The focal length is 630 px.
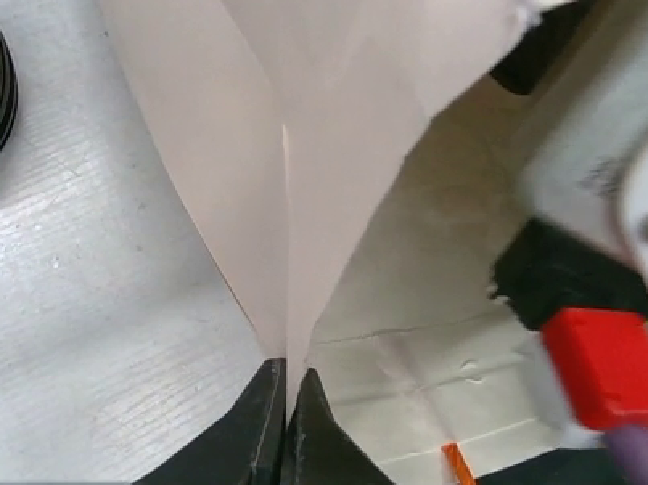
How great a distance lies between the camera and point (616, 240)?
0.322 ft

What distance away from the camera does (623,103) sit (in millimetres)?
89

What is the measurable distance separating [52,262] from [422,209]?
0.168 m

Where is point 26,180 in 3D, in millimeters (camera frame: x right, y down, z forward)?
(-133, -27, 282)

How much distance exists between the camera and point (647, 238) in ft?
0.312

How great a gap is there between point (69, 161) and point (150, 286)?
0.067m

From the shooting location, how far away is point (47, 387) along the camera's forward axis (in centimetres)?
28.2

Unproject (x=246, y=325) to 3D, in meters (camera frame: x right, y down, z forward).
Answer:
(-0.039, 0.042, 0.319)

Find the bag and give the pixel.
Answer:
(267, 154)

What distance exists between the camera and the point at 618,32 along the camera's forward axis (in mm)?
91

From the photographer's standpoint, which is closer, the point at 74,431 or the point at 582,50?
the point at 582,50

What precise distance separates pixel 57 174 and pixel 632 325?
0.255 metres

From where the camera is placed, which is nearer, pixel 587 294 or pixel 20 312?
pixel 587 294

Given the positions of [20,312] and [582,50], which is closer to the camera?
[582,50]

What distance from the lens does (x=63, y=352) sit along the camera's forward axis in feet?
0.934

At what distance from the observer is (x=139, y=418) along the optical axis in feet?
0.974

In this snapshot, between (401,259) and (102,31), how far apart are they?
17.2 cm

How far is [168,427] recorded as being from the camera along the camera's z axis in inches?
11.90
